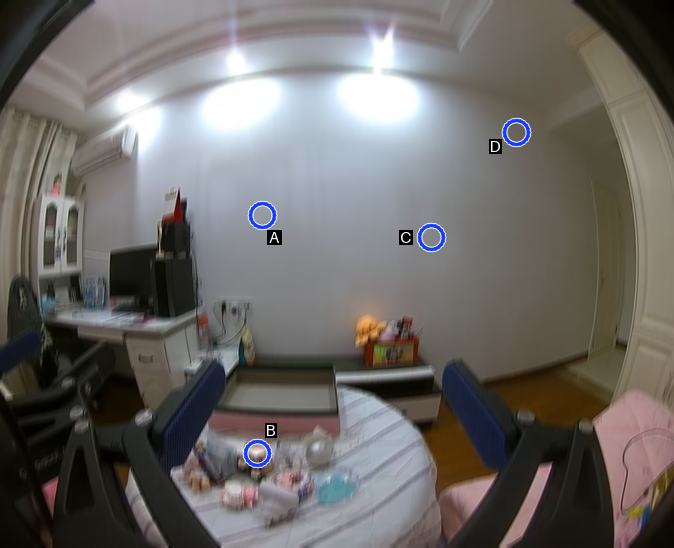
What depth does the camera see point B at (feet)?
1.1 feet
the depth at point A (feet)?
5.1 feet
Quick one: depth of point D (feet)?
5.0 feet
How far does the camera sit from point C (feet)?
5.3 feet
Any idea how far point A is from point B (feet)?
4.8 feet
